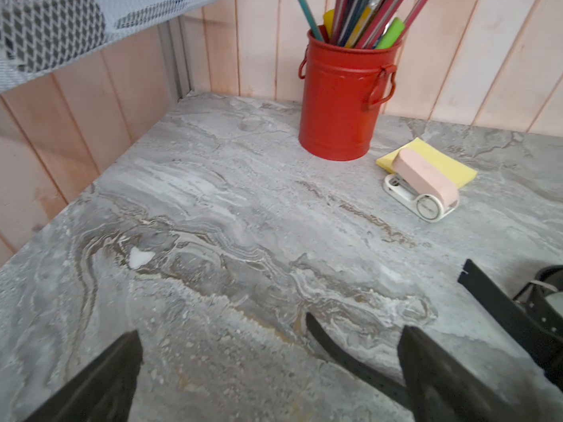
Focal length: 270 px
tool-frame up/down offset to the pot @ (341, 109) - Up 3.3cm.
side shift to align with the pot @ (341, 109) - Right 7.2cm.
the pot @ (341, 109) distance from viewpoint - 27.0cm.
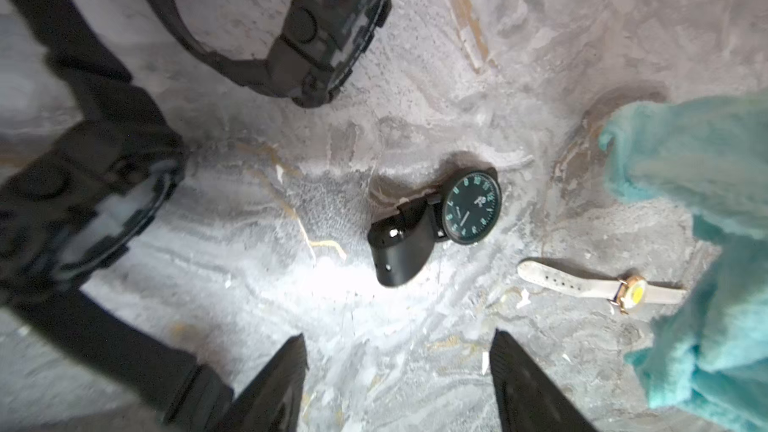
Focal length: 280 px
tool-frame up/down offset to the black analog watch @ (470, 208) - Up 0.7cm.
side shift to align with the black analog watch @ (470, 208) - Right 3.9cm.
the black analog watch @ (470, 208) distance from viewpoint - 15.5cm.
